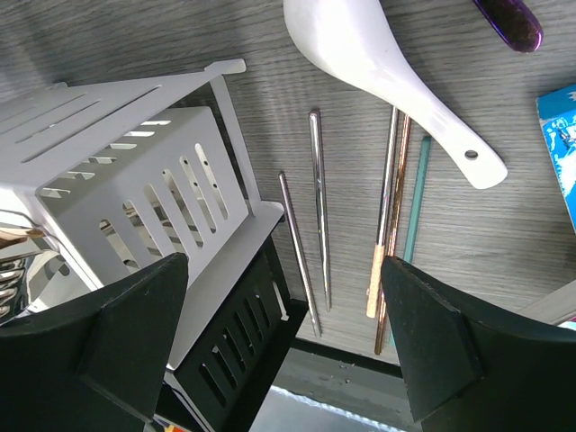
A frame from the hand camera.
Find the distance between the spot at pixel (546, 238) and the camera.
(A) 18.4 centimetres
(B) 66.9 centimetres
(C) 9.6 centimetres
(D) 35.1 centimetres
A
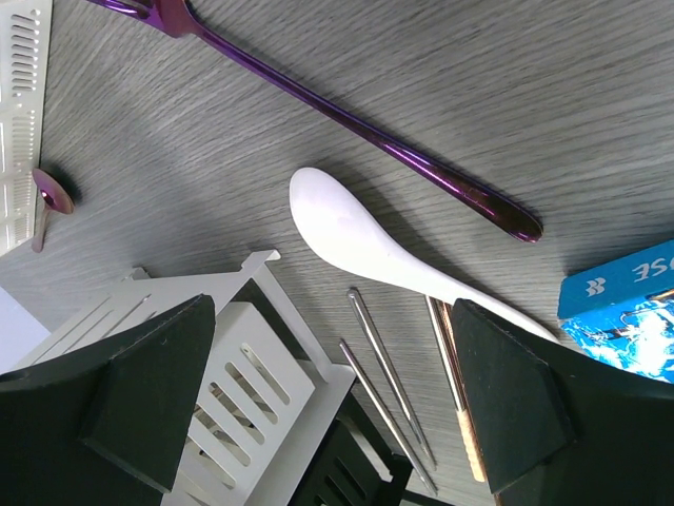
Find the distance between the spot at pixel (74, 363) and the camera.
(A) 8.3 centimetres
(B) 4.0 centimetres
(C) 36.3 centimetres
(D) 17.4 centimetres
A
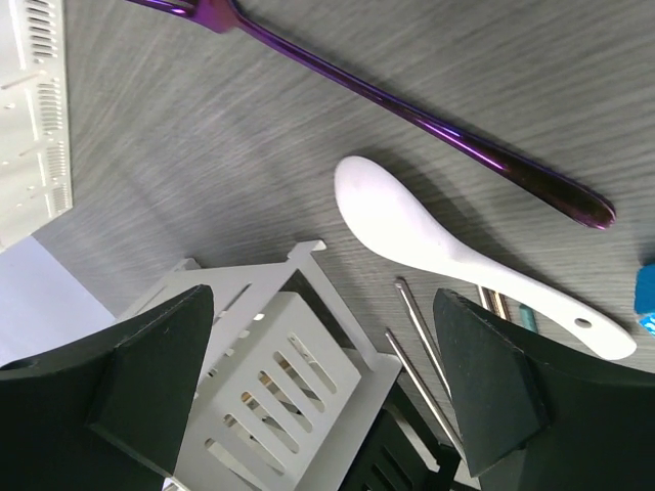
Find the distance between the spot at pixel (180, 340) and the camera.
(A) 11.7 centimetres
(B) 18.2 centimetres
A
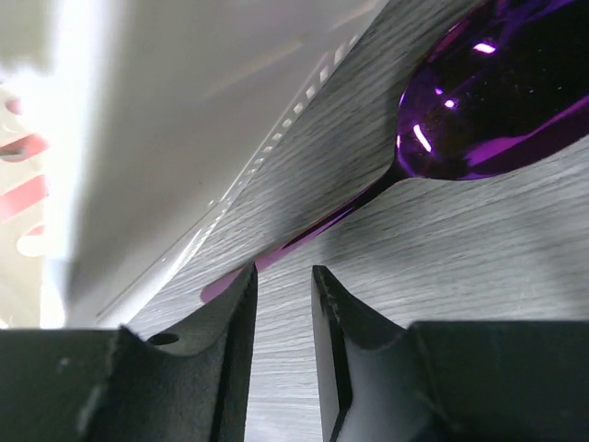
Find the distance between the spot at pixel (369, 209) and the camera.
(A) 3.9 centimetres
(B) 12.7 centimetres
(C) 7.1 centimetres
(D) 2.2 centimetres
B
